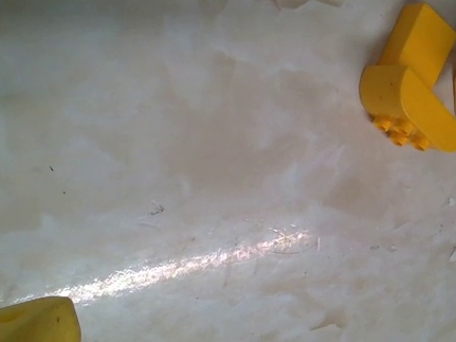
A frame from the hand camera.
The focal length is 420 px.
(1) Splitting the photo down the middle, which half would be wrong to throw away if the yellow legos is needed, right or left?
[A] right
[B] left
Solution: [A] right
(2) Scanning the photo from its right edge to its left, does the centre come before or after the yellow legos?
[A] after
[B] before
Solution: [A] after
